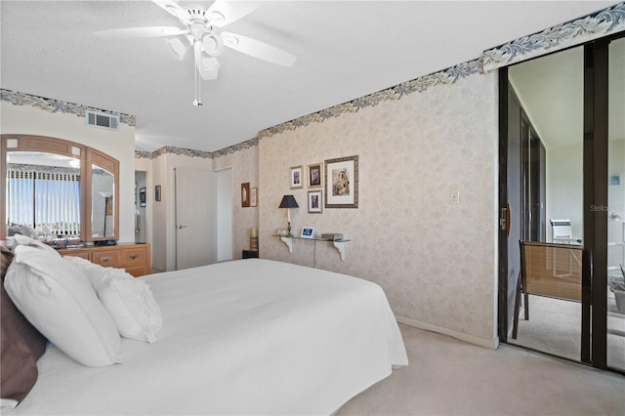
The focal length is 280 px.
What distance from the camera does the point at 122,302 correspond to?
1143 mm

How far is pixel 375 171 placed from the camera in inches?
120

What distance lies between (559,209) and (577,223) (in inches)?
6.0

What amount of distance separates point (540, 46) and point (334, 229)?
2505mm

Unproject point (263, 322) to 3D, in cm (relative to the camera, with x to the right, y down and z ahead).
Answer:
(-23, 53, 127)

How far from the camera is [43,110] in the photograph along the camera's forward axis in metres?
3.09

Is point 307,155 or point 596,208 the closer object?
point 596,208

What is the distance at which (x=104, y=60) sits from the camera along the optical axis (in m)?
2.35

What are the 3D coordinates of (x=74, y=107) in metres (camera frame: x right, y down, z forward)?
(-2.83, -1.19, 3.28)

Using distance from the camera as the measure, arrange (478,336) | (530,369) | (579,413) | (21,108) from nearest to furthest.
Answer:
(579,413), (530,369), (478,336), (21,108)

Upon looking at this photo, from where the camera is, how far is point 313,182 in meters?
3.71

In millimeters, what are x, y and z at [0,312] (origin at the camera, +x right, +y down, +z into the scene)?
(-949, 316, 839)

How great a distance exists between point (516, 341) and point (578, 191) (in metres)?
1.30

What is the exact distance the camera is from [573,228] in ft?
6.86

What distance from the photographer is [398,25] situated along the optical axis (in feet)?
6.38

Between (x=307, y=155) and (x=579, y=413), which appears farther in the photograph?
(x=307, y=155)

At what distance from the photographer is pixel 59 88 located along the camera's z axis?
9.40 ft

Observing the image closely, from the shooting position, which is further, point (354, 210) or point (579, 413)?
point (354, 210)

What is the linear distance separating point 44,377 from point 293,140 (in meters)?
3.49

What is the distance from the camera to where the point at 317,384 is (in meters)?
1.35

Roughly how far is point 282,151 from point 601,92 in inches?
130

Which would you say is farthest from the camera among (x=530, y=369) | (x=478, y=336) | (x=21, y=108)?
(x=21, y=108)

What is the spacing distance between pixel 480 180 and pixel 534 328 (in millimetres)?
1322
